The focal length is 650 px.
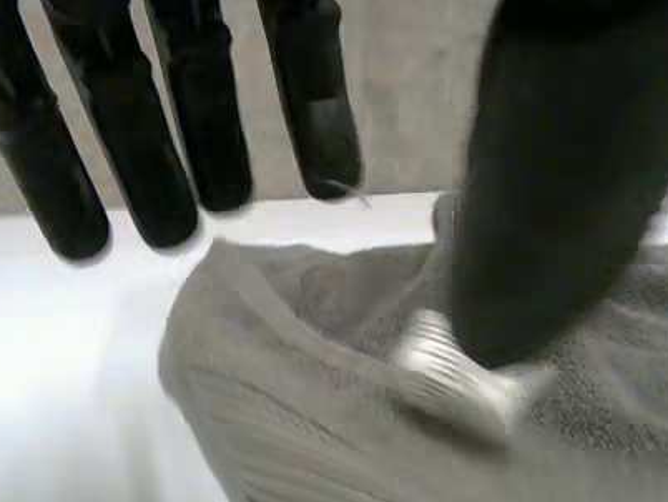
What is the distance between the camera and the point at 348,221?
0.620 metres

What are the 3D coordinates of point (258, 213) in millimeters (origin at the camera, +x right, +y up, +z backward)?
(-76, 37, -651)

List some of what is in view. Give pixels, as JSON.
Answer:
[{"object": "towel", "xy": [477, 491]}]

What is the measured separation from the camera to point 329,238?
0.564m

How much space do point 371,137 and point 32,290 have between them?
16.43 inches

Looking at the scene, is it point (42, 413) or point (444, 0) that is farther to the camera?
point (444, 0)

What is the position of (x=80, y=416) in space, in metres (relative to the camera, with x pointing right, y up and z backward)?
(-0.114, -0.074, -0.282)

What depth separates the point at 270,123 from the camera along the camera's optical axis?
2.254ft

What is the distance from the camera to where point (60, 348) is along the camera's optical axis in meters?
0.342

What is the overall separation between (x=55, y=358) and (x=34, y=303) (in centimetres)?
8.6

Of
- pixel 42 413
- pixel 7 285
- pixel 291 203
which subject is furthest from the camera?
pixel 291 203

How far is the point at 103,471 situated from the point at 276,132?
0.492 meters

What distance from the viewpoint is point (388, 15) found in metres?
0.698

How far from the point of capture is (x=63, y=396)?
29.7cm

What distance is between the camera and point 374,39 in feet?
2.296

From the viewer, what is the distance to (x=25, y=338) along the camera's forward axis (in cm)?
35.5

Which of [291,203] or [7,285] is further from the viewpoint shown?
[291,203]

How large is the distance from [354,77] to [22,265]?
39.3cm
